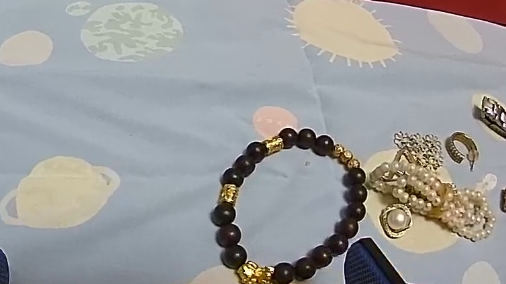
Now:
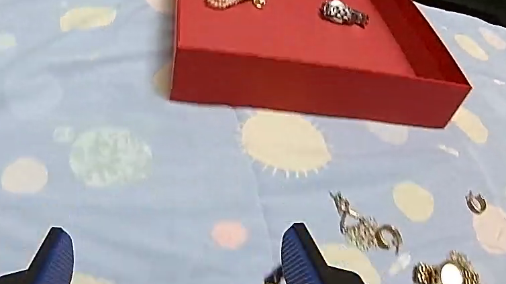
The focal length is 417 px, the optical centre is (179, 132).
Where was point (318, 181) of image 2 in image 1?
[385, 76]
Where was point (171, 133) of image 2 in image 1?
[207, 10]
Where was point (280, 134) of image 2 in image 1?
[338, 21]
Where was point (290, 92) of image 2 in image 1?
out of view
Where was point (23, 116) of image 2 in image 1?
out of view
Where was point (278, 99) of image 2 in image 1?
out of view
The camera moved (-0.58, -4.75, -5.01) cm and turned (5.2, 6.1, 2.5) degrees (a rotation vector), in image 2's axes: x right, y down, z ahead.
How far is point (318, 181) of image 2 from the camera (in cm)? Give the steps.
Same point in image 1: (385, 76)
Lens distortion: too large to triangulate
Depth by eye ≈ 25.9 cm
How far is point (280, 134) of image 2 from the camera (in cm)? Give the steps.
Same point in image 1: (338, 21)
Lens distortion: too large to triangulate
Depth by eye ≈ 28.4 cm
